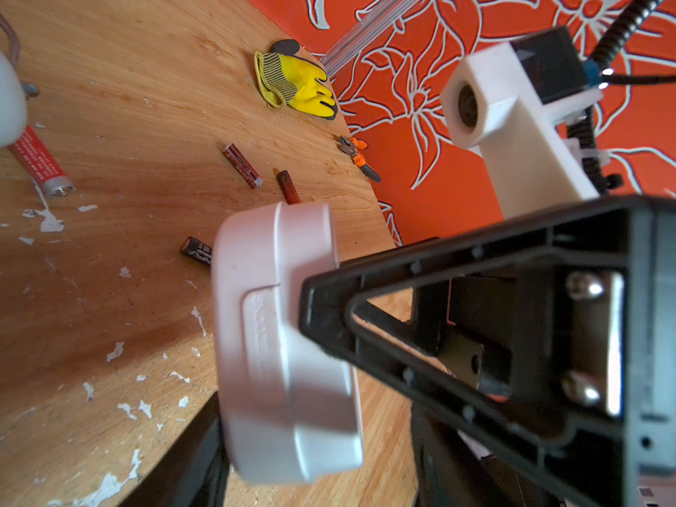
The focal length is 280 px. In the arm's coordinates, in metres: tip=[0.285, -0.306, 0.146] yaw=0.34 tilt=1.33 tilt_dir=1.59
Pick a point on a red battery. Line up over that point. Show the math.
Red battery: at (29, 150)
Going straight down, the gripper lands at: (329, 406)
Offset right in the image ≈ -0.116 m
Offset up in the image ≈ 0.113 m
Image right, in the arm's axes = (cos(yaw), sin(yaw)) = (cos(0.34), sin(0.34)) = (0.943, 0.333)
Image up, in the arm's axes = (-sin(yaw), cos(yaw)) = (-0.333, 0.943)
Move = offset right × image right + offset up × image up = -0.116 × (0.943, 0.333) + 0.113 × (-0.333, 0.943) = (-0.147, 0.068) m
Target = tip + move = (0.285, -0.306) + (-0.147, 0.068) = (0.138, -0.238) m
Length of the move = √((-0.147)² + 0.068²) = 0.162 m
Lined up before moving (within 0.02 m)? 0.162 ≥ 0.02, so no
